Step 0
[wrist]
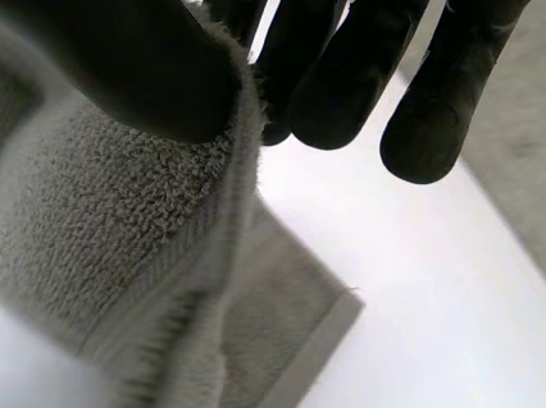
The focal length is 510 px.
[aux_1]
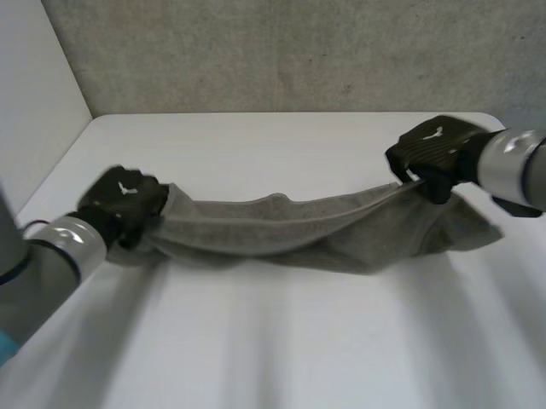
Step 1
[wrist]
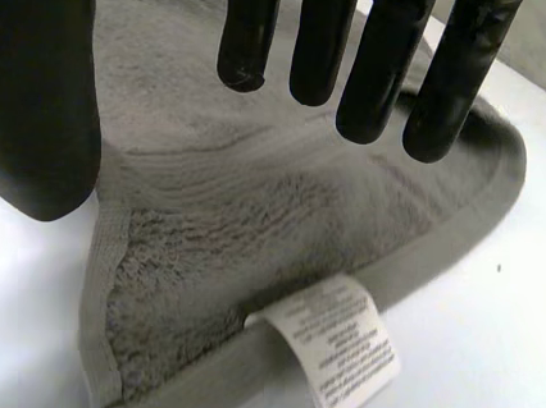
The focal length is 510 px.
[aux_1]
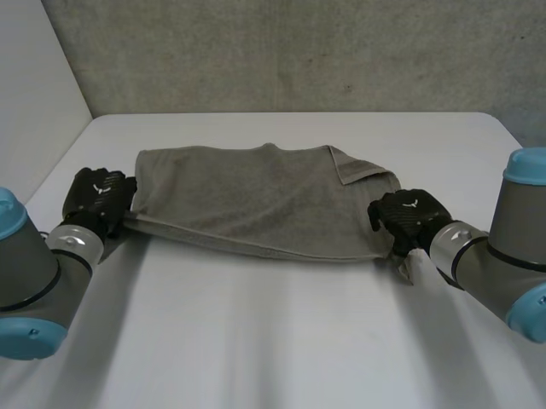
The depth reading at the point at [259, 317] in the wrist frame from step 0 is 35.0 cm.
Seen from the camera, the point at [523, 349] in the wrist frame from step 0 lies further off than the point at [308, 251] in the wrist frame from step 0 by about 11.2 cm.
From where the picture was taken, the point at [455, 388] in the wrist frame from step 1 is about 18.8 cm away.
